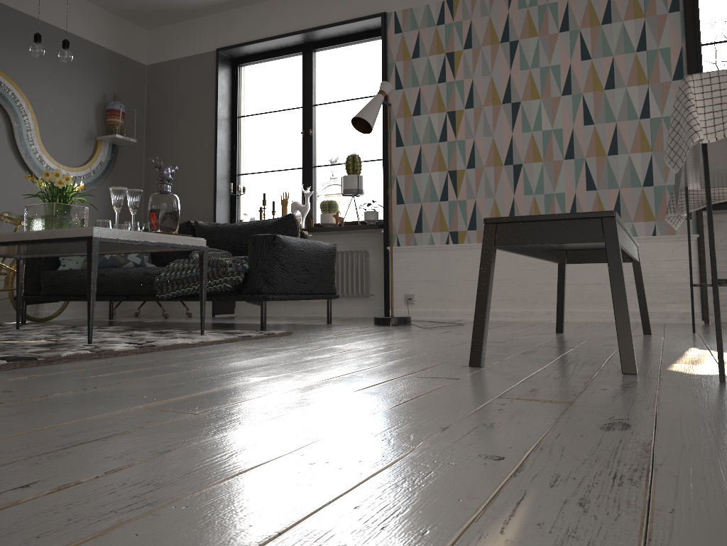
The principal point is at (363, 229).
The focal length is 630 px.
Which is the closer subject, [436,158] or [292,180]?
[436,158]

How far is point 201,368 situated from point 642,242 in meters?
3.49

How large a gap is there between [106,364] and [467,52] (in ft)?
12.9

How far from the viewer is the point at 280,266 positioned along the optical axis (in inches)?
151

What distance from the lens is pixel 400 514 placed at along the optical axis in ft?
2.13

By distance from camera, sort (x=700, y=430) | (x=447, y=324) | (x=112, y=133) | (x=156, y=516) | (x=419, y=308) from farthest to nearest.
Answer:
(x=112, y=133)
(x=419, y=308)
(x=447, y=324)
(x=700, y=430)
(x=156, y=516)

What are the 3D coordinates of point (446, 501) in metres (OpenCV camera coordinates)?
(0.09, 0.30, 0.69)

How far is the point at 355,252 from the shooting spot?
559 cm

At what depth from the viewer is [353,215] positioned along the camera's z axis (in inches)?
1585

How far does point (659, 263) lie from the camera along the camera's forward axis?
4342 millimetres

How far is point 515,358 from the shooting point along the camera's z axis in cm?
212

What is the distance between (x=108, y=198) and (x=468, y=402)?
555cm

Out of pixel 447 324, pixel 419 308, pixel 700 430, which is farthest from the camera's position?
pixel 419 308

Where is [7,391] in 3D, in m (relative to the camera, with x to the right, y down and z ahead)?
(-0.85, 0.38, 1.49)

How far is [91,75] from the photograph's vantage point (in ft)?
19.7

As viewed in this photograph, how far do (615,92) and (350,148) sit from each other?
36560 millimetres

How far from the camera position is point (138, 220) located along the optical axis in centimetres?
643

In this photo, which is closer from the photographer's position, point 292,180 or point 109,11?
point 109,11

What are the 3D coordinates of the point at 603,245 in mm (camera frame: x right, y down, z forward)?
(1149, 75, 3002)

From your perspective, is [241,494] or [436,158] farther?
[436,158]

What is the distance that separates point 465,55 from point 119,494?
482cm

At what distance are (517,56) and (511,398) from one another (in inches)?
159

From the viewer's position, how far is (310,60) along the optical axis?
597cm
